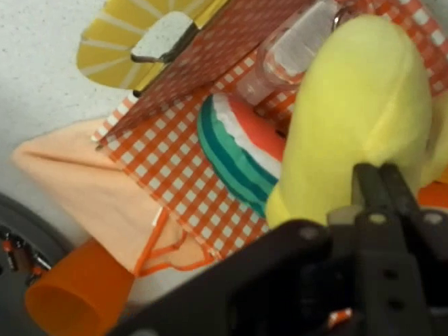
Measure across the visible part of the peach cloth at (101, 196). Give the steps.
Physical size: about 14.9 cm
Edges: (51, 132), (159, 269)
Size in the image = sqrt((159 - 51)^2 + (269 - 132)^2) = 174 px
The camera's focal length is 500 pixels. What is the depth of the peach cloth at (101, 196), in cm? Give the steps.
Depth = focal length * physical size / size in the image = 500 * 14.9 / 174 = 42.8 cm
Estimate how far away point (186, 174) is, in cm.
30.6
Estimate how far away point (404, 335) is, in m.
0.079
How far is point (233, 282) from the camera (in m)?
0.101
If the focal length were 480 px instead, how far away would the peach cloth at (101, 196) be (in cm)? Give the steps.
Depth = focal length * physical size / size in the image = 480 * 14.9 / 174 = 41.1 cm
